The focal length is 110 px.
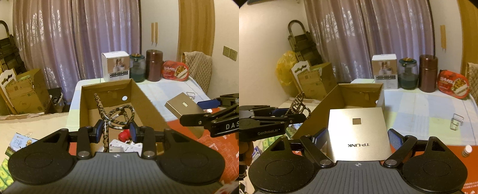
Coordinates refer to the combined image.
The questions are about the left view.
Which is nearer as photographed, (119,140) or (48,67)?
(119,140)

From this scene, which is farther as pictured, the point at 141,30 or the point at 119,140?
the point at 141,30

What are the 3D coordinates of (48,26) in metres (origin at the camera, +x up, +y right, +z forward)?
(0.920, -0.910, 1.073)

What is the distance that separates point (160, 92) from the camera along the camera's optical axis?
0.594 meters

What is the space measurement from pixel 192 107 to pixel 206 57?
0.924 meters

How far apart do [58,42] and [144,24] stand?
114.8 centimetres

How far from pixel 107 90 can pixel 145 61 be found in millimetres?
355

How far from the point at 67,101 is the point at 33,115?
2.888 feet

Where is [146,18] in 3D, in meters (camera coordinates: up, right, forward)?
(0.912, 0.353, 1.070)

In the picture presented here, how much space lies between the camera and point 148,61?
25.74 inches

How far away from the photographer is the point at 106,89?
18.14 inches

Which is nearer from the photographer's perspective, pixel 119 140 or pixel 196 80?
pixel 119 140

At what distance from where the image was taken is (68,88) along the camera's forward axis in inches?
64.86

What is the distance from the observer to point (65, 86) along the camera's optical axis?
63.81 inches

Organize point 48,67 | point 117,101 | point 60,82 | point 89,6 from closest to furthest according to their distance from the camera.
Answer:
point 117,101 < point 89,6 < point 48,67 < point 60,82

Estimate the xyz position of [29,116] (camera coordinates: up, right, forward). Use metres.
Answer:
(-0.207, -0.860, 0.835)

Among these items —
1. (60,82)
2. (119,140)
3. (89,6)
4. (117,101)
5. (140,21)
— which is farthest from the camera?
(60,82)

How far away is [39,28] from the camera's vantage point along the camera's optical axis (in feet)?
3.393

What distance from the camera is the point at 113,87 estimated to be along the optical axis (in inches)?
18.20

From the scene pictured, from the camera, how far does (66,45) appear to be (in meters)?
1.296

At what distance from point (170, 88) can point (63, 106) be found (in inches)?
58.48

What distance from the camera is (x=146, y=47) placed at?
1281mm

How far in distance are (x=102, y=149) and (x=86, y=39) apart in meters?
1.341
